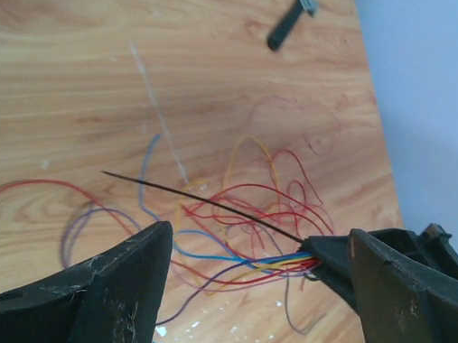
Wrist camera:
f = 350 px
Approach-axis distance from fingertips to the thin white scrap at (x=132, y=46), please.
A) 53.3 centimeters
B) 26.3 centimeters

B

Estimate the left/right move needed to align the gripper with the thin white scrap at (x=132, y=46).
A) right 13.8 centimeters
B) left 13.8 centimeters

B

